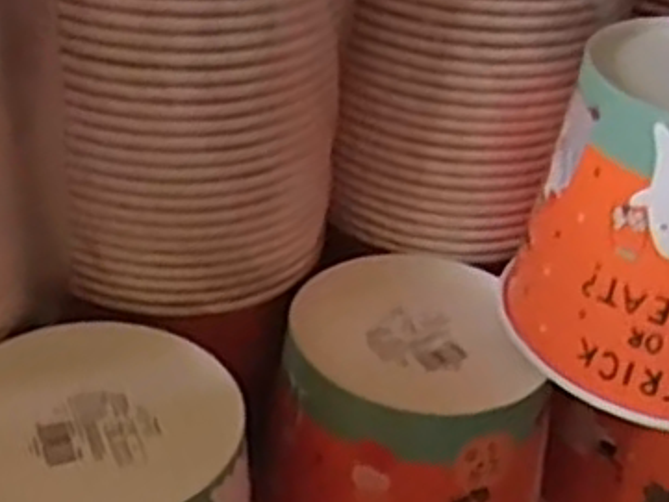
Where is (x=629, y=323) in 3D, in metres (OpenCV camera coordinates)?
(0.127, 0.031, 0.457)

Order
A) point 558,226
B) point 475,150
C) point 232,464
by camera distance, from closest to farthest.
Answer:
1. point 232,464
2. point 558,226
3. point 475,150

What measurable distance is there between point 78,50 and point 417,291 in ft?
0.717

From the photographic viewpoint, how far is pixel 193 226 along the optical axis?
0.484m

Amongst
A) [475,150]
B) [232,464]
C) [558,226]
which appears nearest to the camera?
[232,464]

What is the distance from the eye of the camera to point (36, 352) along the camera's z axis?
47.6cm

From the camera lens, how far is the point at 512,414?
0.481 meters

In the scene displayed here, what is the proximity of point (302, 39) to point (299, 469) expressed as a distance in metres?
0.205

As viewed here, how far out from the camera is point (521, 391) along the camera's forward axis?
0.487m

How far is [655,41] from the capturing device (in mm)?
500

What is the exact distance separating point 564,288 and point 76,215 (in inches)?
8.86

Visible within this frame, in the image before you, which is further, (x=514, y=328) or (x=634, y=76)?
(x=514, y=328)

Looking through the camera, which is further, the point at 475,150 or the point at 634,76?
the point at 475,150

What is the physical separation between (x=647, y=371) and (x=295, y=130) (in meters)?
0.191

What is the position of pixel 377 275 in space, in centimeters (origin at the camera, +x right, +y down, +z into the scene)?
(2.3, 1.3, 57.0)

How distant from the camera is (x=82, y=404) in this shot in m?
0.463

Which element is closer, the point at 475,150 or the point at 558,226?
the point at 558,226

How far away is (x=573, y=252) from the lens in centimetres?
47.2

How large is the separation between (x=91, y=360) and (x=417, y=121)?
0.656ft

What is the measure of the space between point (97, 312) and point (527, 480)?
8.83 inches

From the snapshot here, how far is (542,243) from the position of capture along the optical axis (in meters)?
0.495

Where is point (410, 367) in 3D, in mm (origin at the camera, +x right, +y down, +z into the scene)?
(36, 56, 506)

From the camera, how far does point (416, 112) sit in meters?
0.535
